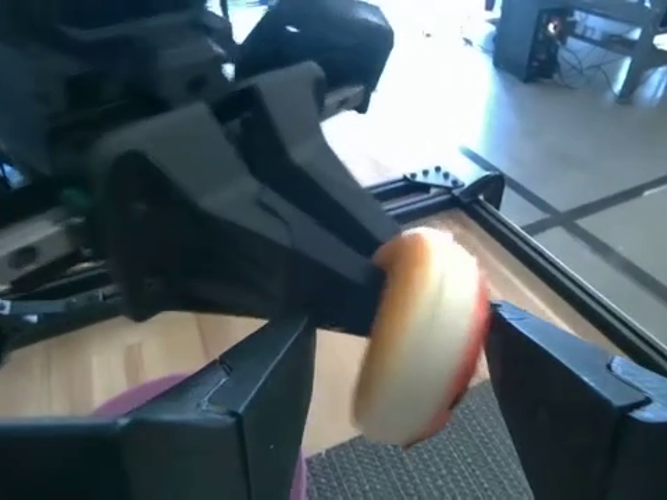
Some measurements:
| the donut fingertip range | 17 millimeters. |
